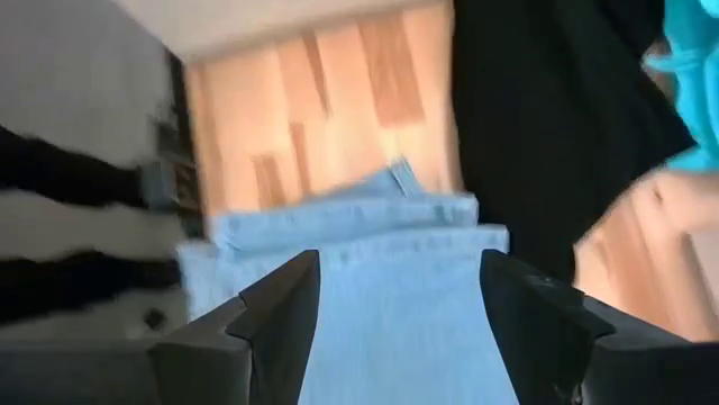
What distance along the pointing axis separates the jaws from the pale blue garment seen at (371, 294)? Tell me briefly.
Around 17.1cm to go.
Across and up/down, how far is the pale blue garment seen at (371, 294) from where the TCP is pointing? Answer in a sentence.
Shift it 0.3cm to the left and 12.7cm down.
